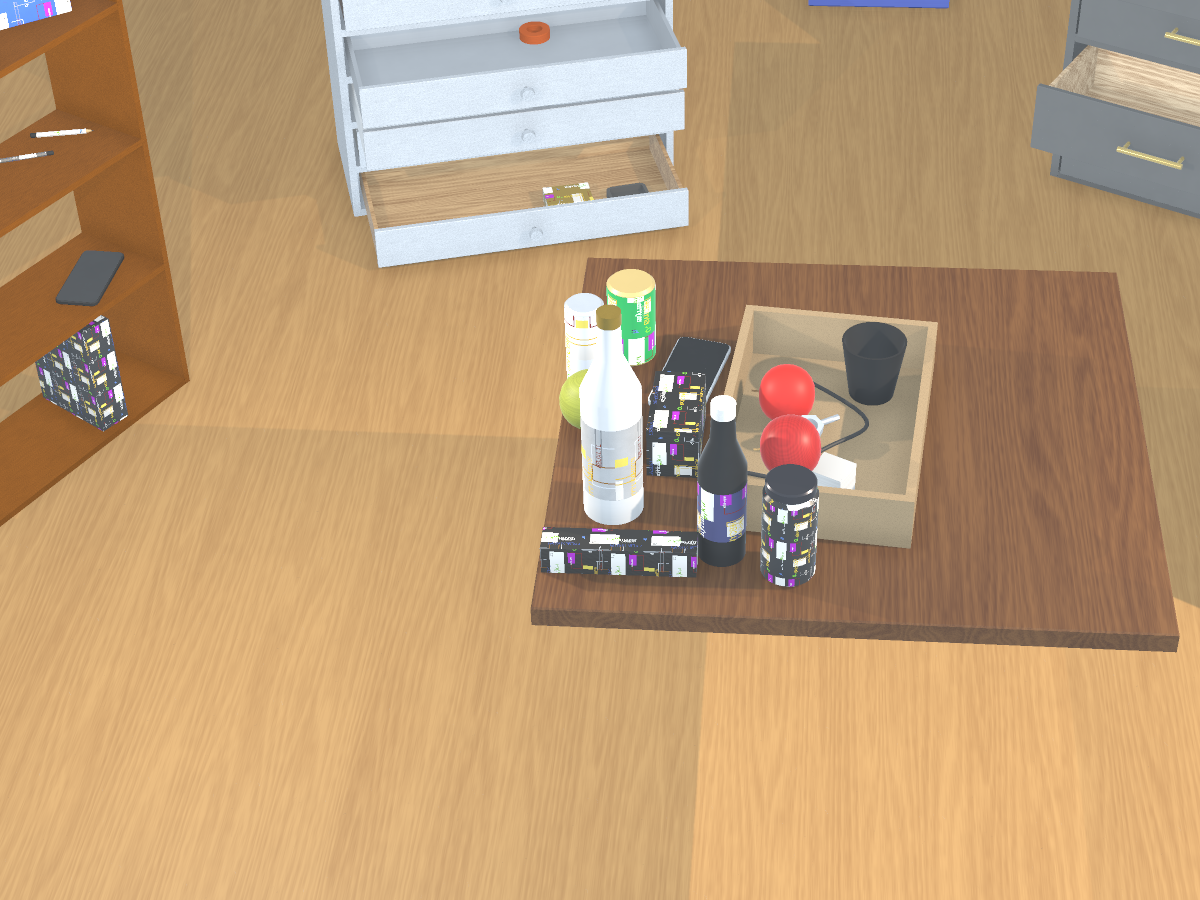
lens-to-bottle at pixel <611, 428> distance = 2.63 meters
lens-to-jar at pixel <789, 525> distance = 2.57 meters
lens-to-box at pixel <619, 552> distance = 2.63 meters
